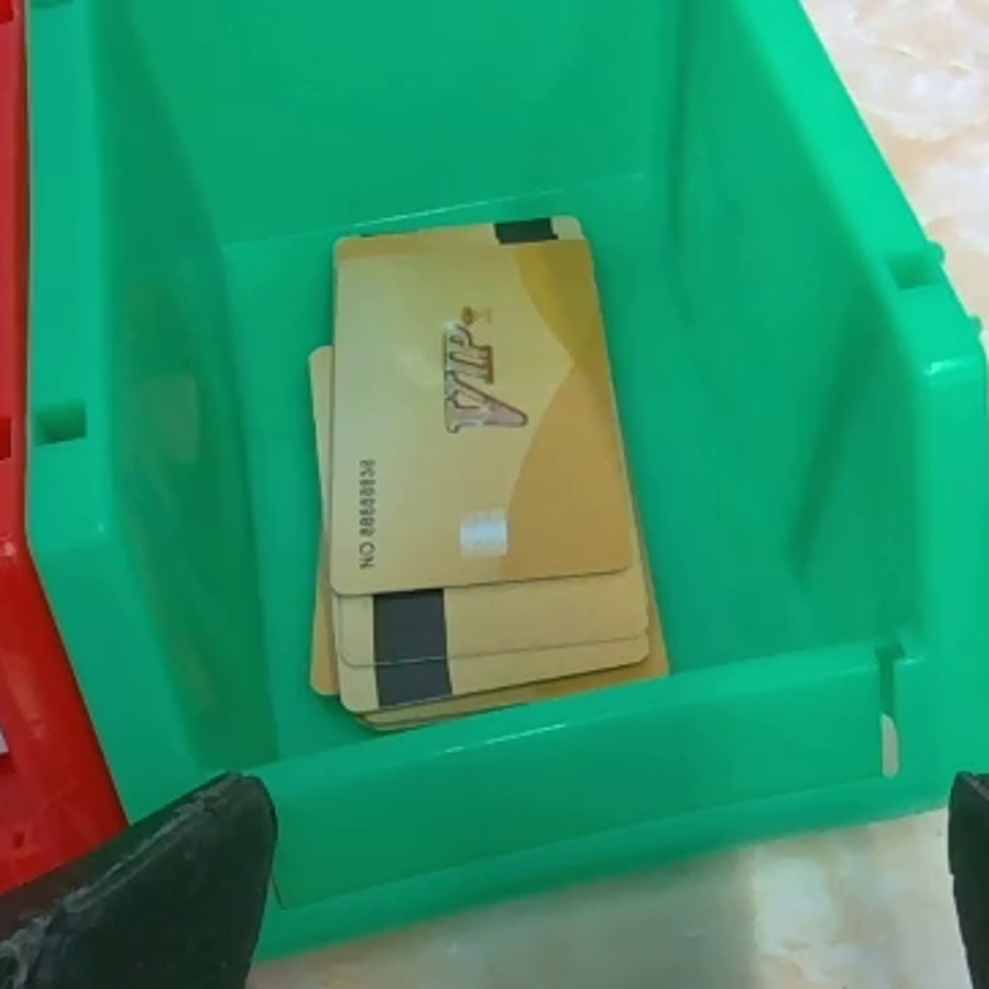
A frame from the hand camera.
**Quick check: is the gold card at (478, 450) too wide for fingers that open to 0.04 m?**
Yes.

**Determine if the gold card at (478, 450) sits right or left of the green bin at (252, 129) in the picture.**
Right.

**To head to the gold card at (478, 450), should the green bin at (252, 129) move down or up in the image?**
Down.

